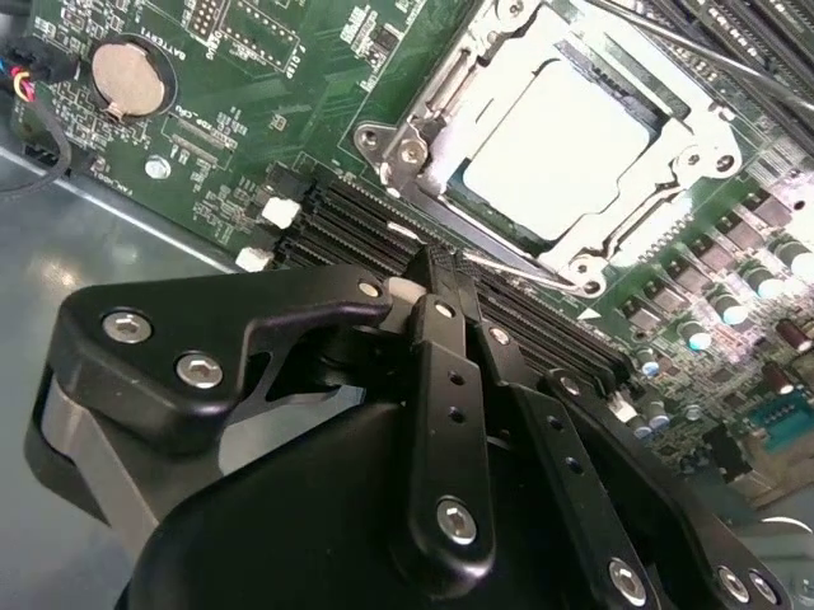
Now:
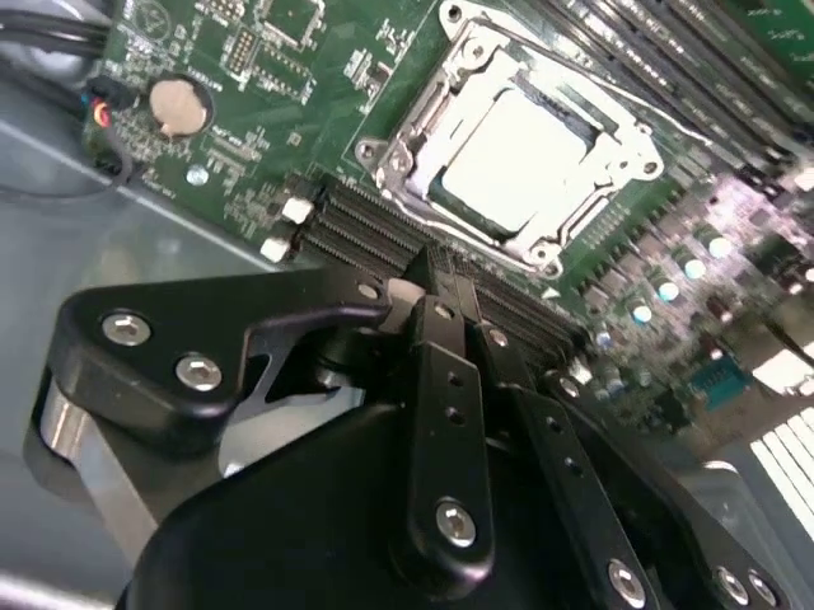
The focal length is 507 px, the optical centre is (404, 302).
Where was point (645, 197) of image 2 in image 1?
[715, 200]
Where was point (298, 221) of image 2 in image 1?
[282, 226]
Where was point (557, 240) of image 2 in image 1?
[603, 252]
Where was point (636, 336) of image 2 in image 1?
[687, 364]
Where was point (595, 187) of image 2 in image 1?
[656, 187]
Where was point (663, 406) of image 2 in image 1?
[713, 443]
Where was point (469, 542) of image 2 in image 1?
on the gripper
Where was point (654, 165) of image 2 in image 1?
[730, 161]
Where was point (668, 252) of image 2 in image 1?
[736, 267]
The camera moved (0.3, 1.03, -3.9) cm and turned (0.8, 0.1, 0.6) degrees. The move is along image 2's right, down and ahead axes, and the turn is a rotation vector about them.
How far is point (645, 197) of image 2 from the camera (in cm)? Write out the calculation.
Same point in image 1: (715, 200)
Lens distortion: small
Corrected for the turn = (715, 200) rotated by (-0.8, -0.1, -0.6) degrees = (712, 204)
Shift in x = 712 - 645 = 67 px
Pixels from centre = 712 - 404 = 308 px
Depth = (focal length * move right - pixels from centre * move ahead) / shift = (507 * 0.3 - 308 * (-3.9)) / 67 = (152.1 - (-1201.2)) / 67 = 1353.3 / 67 = 20.2 cm
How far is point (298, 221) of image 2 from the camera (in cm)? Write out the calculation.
Same point in image 1: (282, 226)
Lens distortion: small
Corrected for the turn = (282, 226) rotated by (-0.8, -0.1, -0.6) degrees = (281, 234)
Shift in x = 281 - 298 = -17 px
Pixels from centre = 281 - 404 = -123 px
Depth = (focal length * move right - pixels from centre * move ahead) / shift = (507 * 0.3 - (-123) * (-3.9)) / (-17) = (152.1 - 479.7) / (-17) = -327.6 / (-17) = 19.3 cm
